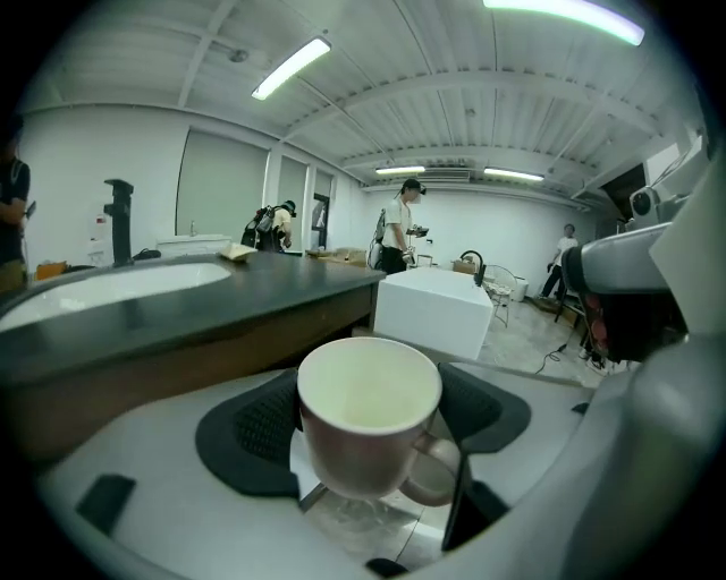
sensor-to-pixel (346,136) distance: 2.7 meters
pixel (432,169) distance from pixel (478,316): 3.9 meters
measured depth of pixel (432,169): 3.3 meters
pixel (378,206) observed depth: 5.1 meters
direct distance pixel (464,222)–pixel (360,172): 3.2 meters
